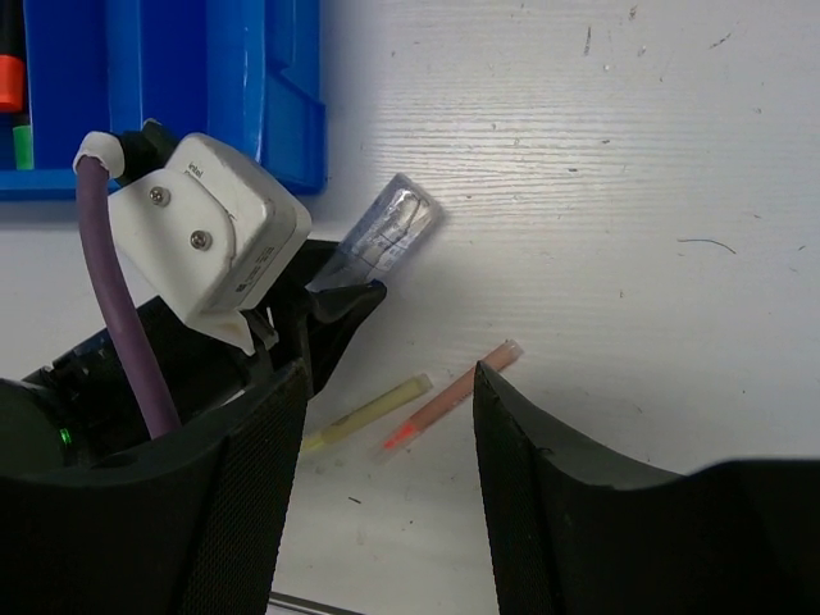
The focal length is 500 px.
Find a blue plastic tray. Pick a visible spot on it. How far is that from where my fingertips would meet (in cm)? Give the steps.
Where the fingertips would meet: at (389, 371), depth ~ 14.9 cm
Blue plastic tray: at (226, 69), depth ~ 32.3 cm
Forward = object depth - fingertip depth = 32.3 - 14.9 = 17.4 cm
Right of the fingertips ~ -11.3 cm
Down from the fingertips ~ -17.6 cm
Distance = sqrt(forward**2 + right**2 + down**2) = sqrt(17.4**2 + (-11.3)**2 + (-17.6)**2) = 27.2 cm
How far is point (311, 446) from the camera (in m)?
0.34
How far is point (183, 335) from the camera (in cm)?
20.4
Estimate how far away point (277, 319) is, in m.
0.21
